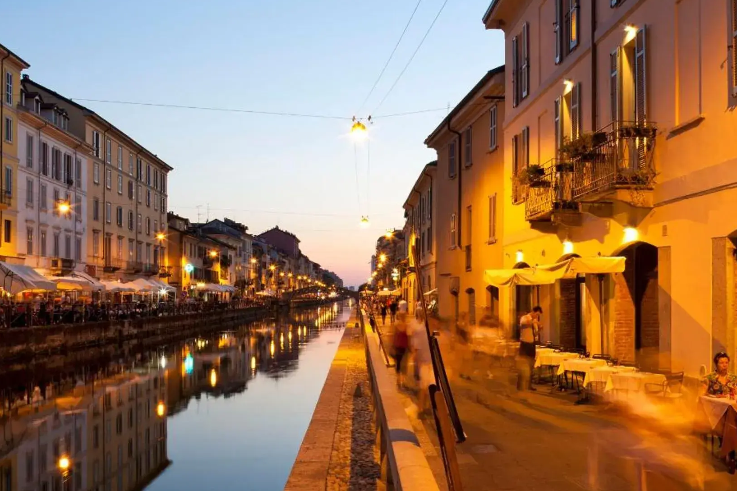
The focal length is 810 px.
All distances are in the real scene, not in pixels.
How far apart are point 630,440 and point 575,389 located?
490cm

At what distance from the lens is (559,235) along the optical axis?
18980 mm

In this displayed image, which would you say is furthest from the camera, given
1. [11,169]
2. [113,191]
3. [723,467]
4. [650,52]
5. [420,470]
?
[113,191]

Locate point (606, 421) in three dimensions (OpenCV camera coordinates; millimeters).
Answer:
(3294, 2435, 11043)

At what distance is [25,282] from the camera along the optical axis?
1325 inches

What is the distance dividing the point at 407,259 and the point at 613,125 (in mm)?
49358

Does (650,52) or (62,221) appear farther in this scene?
(62,221)

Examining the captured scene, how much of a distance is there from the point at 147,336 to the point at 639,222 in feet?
116

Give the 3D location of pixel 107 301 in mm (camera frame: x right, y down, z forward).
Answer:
(-18346, 3934, 58610)

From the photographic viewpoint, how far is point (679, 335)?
12.5 m

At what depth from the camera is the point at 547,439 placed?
32.7 ft

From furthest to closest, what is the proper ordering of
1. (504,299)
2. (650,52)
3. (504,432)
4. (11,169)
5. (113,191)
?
(113,191) > (11,169) > (504,299) > (650,52) > (504,432)

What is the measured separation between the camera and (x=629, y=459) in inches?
338

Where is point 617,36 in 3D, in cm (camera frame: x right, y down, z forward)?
(474, -398, 1514)

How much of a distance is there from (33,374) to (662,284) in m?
21.2

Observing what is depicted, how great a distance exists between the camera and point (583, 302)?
1841cm

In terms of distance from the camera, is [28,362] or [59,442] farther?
[28,362]

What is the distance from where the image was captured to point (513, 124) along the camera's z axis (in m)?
24.1

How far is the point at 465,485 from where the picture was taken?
25.5ft

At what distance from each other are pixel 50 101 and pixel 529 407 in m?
50.0

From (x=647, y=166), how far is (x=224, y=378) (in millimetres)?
18627

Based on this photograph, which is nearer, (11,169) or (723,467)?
(723,467)

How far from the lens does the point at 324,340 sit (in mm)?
49722
